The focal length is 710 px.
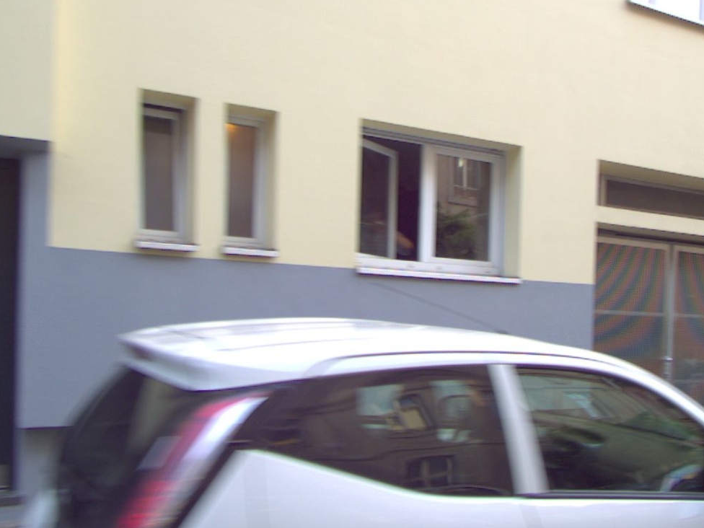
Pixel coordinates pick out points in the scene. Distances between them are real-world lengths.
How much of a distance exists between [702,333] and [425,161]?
407 cm

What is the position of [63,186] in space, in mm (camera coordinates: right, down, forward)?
(-1893, -483, 4713)

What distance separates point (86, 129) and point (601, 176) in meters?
5.22

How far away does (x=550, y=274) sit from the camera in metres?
6.64

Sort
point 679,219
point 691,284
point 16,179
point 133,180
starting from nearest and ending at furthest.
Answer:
point 16,179
point 133,180
point 679,219
point 691,284

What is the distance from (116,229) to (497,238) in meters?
3.50

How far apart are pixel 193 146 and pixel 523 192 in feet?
9.92

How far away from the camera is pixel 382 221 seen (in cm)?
722

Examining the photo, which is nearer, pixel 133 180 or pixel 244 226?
pixel 133 180

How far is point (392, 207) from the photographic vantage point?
6.63 meters

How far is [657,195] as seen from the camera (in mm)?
8024

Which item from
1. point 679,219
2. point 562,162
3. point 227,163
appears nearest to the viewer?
point 227,163

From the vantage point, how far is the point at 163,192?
19.4 ft

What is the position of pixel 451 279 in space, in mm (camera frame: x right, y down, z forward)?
(850, 132, 6132)

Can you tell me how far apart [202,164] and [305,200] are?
2.73ft

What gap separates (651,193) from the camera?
800 cm

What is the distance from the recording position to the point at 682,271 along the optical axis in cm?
793

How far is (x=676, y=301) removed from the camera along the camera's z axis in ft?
25.8

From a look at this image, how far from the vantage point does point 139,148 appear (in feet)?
17.6

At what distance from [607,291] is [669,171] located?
51.5 inches

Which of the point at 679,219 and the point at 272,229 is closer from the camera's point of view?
the point at 272,229

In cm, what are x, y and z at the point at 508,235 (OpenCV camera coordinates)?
(143, -24, 655)

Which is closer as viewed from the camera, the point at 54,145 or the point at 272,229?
the point at 54,145
